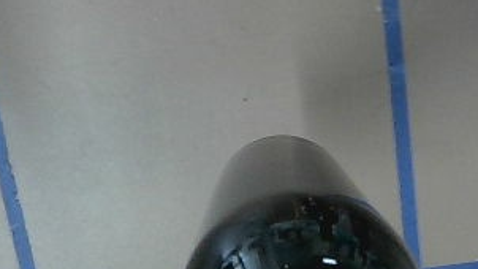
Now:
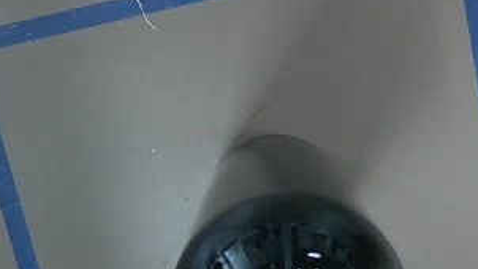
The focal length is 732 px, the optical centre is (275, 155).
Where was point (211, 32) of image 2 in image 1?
out of view
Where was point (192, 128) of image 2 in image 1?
out of view
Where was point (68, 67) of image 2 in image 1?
out of view
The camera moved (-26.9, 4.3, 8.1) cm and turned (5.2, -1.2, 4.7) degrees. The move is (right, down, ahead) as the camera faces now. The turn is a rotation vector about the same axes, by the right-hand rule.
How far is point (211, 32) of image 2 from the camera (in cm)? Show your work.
Same point in image 1: out of view, so can't triangulate
Estimated depth ≈ 35.1 cm
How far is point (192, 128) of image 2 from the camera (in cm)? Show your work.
Same point in image 1: out of view, so can't triangulate
Estimated depth ≈ 35.9 cm
